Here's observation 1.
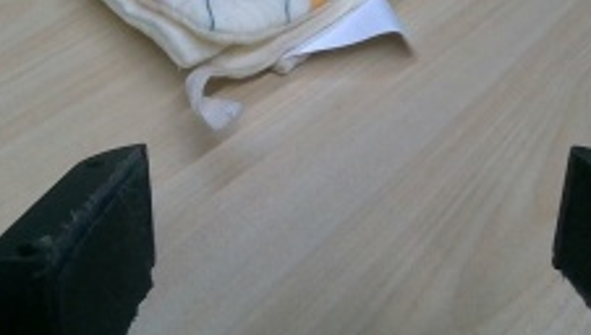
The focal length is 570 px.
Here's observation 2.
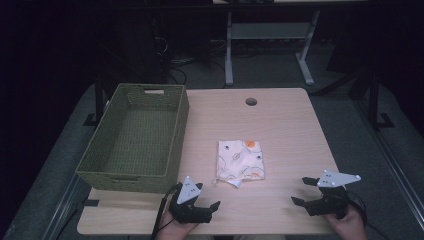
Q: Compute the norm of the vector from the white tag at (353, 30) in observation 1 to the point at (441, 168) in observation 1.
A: 53 millimetres.
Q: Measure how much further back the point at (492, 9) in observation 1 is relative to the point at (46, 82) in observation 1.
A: 38 millimetres.
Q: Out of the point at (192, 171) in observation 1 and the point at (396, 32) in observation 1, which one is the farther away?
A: The point at (396, 32) in observation 1.
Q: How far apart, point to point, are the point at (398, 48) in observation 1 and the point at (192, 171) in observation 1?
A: 84 millimetres.
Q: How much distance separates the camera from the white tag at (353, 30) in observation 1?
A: 181 millimetres.
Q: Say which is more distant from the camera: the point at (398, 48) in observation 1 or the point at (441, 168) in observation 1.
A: The point at (398, 48) in observation 1.
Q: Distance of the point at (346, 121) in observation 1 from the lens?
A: 172 millimetres.
